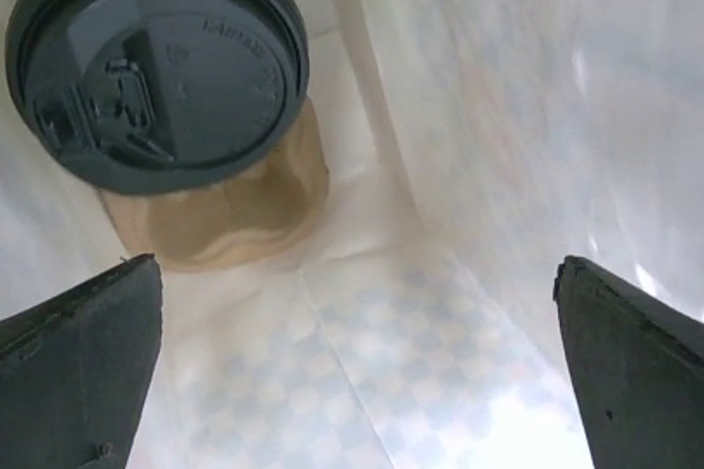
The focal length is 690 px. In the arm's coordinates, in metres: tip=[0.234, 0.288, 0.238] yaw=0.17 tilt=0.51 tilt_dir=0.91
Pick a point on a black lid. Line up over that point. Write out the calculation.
Black lid: pixel (159, 47)
Where the gripper would land: (263, 111)
Offset right in the picture ≈ -0.029 m
Offset up in the picture ≈ 0.026 m
Picture right, in the arm's axes = (cos(yaw), sin(yaw)) = (cos(0.17), sin(0.17)) = (0.986, 0.169)
Picture up, in the arm's axes = (-sin(yaw), cos(yaw)) = (-0.169, 0.986)
Move = offset right × picture right + offset up × picture up = -0.029 × (0.986, 0.169) + 0.026 × (-0.169, 0.986) = (-0.033, 0.021) m
Target = tip + move = (0.234, 0.288) + (-0.033, 0.021) = (0.201, 0.309) m
Length of the move = √((-0.033)² + 0.021²) = 0.039 m
Lined up before moving (within 0.02 m)? 0.039 ≥ 0.02, so no
